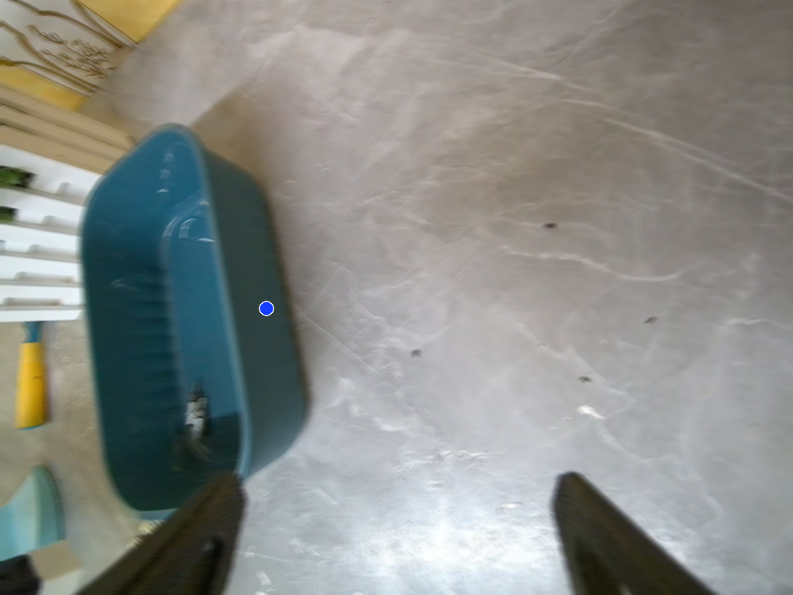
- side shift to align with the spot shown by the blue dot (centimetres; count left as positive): 9
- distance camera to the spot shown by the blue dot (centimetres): 23
